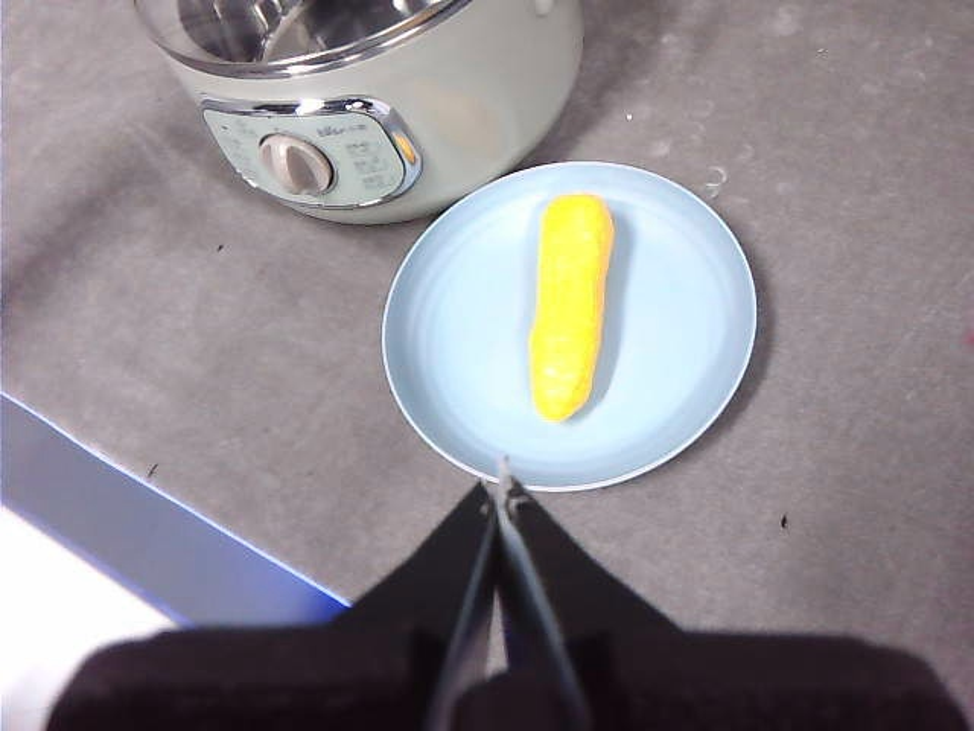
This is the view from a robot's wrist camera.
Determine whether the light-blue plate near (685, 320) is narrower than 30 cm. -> yep
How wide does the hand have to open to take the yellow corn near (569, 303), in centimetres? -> Approximately 3.5 cm.
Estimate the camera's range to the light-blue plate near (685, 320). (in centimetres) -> I'd say 37.2 cm.
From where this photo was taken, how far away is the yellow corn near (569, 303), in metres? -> Depth: 0.355 m.
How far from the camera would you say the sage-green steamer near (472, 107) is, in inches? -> About 14.6 in from the camera.
